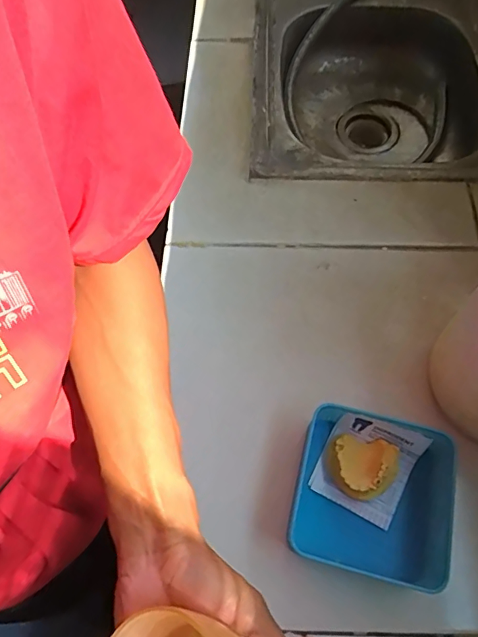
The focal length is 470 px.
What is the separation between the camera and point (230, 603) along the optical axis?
300 mm

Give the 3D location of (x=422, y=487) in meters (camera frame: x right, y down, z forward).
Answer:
(0.172, 0.158, 0.441)

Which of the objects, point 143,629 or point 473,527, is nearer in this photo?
point 143,629

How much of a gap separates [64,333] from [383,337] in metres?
0.36

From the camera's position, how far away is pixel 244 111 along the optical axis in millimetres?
694

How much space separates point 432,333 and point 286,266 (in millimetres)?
186

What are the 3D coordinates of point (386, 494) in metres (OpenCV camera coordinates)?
(0.141, 0.167, 0.450)

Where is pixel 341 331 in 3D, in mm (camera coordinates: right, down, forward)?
(119, 15, 542)

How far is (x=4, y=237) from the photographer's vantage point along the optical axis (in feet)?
0.78

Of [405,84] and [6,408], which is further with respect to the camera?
[405,84]

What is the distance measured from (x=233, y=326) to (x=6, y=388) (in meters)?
0.31

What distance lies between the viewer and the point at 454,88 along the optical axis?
74.6 centimetres

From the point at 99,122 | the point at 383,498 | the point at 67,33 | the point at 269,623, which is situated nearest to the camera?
the point at 67,33

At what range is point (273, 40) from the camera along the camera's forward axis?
2.433ft

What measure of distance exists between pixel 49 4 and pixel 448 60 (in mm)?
734

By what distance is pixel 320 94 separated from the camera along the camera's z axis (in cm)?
87.1

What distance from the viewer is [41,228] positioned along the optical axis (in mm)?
251

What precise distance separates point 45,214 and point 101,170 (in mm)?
60

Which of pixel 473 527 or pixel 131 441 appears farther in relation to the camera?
pixel 473 527

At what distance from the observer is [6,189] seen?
226 mm

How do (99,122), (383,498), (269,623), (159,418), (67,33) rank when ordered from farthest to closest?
(383,498)
(159,418)
(269,623)
(99,122)
(67,33)

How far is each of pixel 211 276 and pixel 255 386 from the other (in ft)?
0.47

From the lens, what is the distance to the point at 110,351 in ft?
1.14
